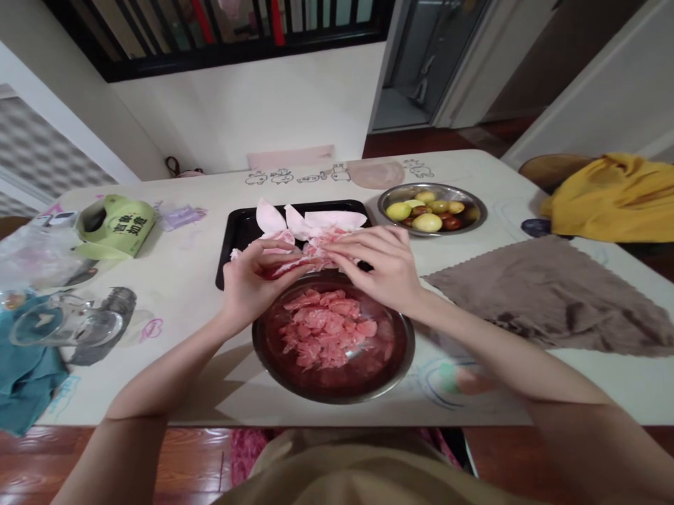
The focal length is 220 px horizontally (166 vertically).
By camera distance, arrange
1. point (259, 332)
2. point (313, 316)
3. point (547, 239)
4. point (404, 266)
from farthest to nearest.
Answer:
point (547, 239) → point (313, 316) → point (259, 332) → point (404, 266)

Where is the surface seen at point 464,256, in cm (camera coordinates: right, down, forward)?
(24.4, 0.9, 51.0)

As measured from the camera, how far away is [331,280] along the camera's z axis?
396mm

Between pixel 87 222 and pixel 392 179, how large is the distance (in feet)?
2.645

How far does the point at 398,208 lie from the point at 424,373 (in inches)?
15.03

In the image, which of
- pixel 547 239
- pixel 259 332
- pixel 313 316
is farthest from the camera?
pixel 547 239

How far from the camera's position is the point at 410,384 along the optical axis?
0.346m

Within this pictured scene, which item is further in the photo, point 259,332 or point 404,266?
point 259,332

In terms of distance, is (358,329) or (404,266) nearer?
(404,266)

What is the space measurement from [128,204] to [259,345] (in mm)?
554

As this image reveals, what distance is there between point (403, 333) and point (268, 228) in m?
0.365

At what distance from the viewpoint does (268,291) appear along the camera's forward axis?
9.23 inches

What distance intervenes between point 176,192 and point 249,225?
0.343 m

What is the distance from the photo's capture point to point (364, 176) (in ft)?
2.187

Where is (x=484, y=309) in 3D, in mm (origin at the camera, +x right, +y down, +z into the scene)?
(232, 125, 427)

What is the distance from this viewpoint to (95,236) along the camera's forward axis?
1.266ft

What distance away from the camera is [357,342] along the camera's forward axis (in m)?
0.363

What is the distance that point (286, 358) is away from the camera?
1.042 feet

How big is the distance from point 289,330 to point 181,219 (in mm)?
460

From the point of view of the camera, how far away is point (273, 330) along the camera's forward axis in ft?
1.100

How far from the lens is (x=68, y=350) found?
1.016 ft

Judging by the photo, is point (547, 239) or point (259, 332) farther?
point (547, 239)

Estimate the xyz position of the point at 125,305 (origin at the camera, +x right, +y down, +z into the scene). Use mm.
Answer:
(-428, 145, 367)
